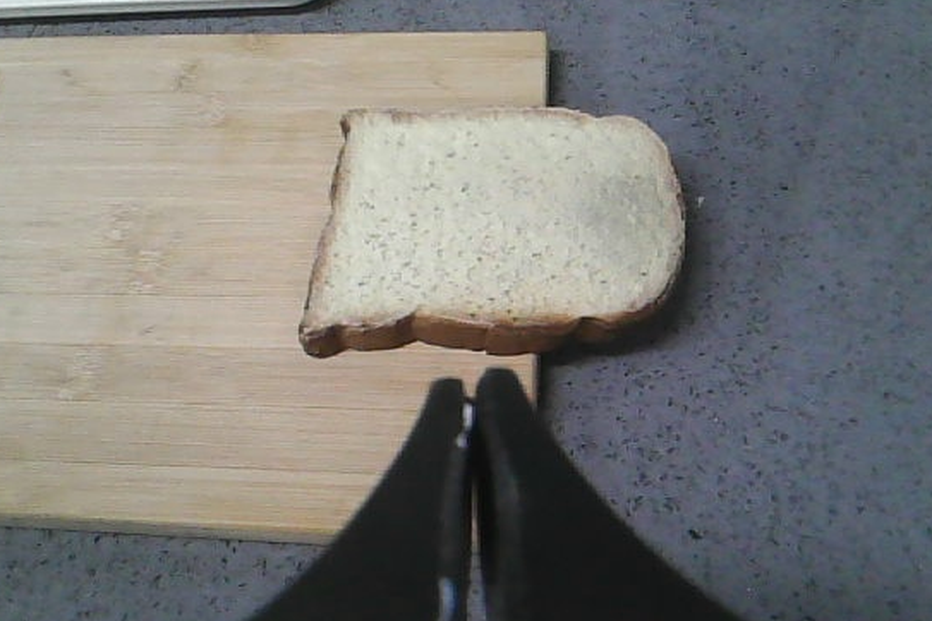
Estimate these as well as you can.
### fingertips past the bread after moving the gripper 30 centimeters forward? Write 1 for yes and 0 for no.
1

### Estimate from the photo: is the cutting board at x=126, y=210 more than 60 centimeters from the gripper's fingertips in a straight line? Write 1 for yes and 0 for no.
0

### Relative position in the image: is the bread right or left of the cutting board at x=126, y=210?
Right

